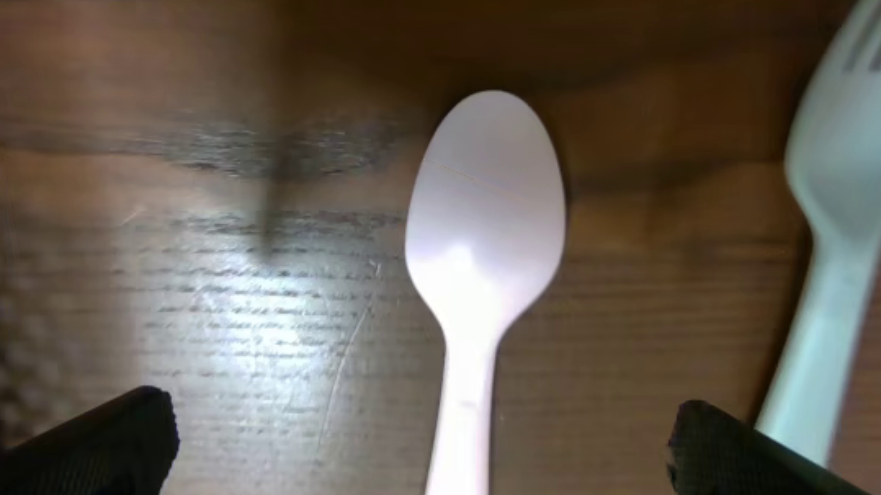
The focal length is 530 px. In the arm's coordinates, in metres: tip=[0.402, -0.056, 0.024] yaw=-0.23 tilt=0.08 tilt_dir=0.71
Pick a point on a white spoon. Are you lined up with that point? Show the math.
White spoon: pixel (481, 244)
Going straight down, the gripper lands at: (411, 332)
Gap right in the image ≈ 0.016 m
Gap up in the image ≈ 0.023 m
Image right, in the arm's axes = (cos(yaw), sin(yaw)) = (cos(-0.23), sin(-0.23)) = (0.974, -0.228)
Image up, in the arm's axes = (-sin(yaw), cos(yaw)) = (0.228, 0.974)
Move = gap right × image right + gap up × image up = 0.016 × (0.974, -0.228) + 0.023 × (0.228, 0.974) = (0.021, 0.019) m
Goal = tip + move = (0.402, -0.056) + (0.021, 0.019) = (0.423, -0.037) m
Distance to move = √(0.021² + 0.019²) = 0.028 m
Lined up (within 0.02 m)? 0.028 ≥ 0.02, so no
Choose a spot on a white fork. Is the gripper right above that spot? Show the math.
White fork: pixel (849, 195)
Going straight down, the gripper lands at: (411, 332)
Gap right in the image ≈ 0.097 m
Gap up in the image ≈ 0.035 m
Image right, in the arm's axes = (cos(yaw), sin(yaw)) = (cos(-0.23), sin(-0.23)) = (0.974, -0.228)
Image up, in the arm's axes = (-sin(yaw), cos(yaw)) = (0.228, 0.974)
Move = gap right × image right + gap up × image up = 0.097 × (0.974, -0.228) + 0.035 × (0.228, 0.974) = (0.102, 0.012) m
Goal = tip + move = (0.402, -0.056) + (0.102, 0.012) = (0.504, -0.044) m
Distance to move = √(0.102² + 0.012²) = 0.103 m
Lined up (within 0.02 m)? 0.103 ≥ 0.02, so no
